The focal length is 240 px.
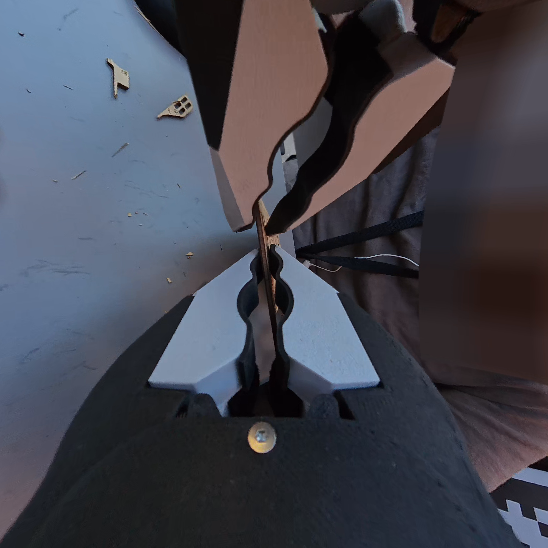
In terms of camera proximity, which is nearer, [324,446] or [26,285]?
[324,446]

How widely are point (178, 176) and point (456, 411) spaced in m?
0.364

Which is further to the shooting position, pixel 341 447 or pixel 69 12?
pixel 69 12

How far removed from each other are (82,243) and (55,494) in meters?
0.132

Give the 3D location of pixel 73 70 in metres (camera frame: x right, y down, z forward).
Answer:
(-0.127, -0.130, 0.148)

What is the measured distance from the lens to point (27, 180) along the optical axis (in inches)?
4.89

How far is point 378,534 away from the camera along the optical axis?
4.0cm

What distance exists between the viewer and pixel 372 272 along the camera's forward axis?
0.307 m

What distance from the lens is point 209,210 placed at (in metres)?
0.220

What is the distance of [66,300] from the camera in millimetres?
130

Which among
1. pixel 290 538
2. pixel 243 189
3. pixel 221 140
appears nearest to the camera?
pixel 290 538

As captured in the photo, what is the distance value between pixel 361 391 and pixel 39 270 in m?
0.161

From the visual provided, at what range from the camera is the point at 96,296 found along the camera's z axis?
0.142 metres

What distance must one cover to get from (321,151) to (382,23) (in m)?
0.039

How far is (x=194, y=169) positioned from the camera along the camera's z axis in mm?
213

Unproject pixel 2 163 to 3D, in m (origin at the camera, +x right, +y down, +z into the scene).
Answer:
(-0.137, -0.056, 0.118)

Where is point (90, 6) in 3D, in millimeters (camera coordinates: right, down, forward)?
(-128, -186, 161)

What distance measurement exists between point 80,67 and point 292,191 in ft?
0.549

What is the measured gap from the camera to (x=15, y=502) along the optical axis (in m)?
0.107

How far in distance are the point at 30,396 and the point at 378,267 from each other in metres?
0.319

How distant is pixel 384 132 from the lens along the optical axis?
0.273ft

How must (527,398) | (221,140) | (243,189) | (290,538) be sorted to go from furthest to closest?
(527,398) → (243,189) → (221,140) → (290,538)
